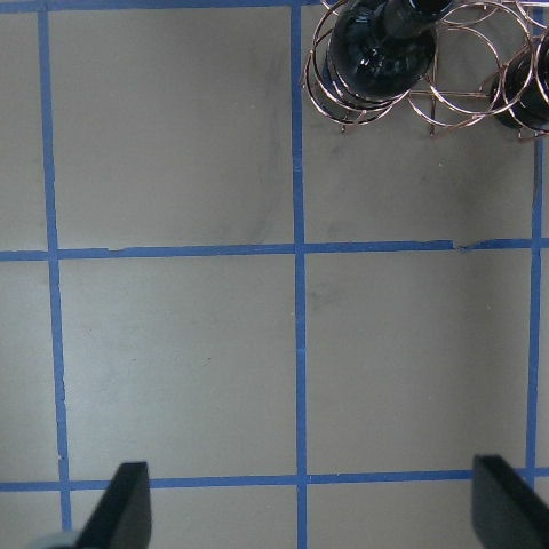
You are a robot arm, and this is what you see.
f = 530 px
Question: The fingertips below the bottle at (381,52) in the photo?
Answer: Yes.

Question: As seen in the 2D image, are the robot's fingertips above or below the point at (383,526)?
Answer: In the 2D image, the robot's fingertips are above the point at (383,526).

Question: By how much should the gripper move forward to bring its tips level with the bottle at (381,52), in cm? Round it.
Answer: Looks like 19 centimetres.

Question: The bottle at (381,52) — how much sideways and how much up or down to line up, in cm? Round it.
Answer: Move 6 centimetres right and 18 centimetres up to align with the bottle at (381,52).

